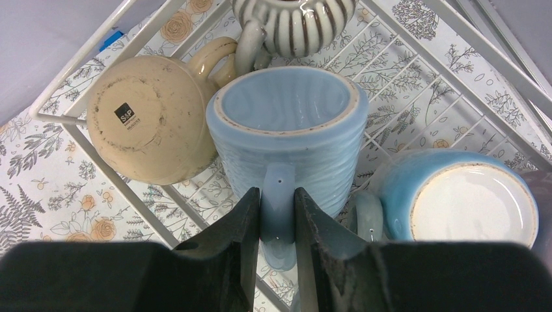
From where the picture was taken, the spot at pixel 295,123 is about 18.8 centimetres away.
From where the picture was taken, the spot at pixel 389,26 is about 29.6 centimetres away.
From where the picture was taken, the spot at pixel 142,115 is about 18.5 centimetres away.
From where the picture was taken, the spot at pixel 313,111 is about 18.5 centimetres away.
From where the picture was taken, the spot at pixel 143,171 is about 19.3 centimetres away.
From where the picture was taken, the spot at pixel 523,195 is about 16.4 centimetres away.
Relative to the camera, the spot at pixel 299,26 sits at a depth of 19.5 centimetres.
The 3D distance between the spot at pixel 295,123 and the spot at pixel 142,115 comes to 10.2 centimetres.
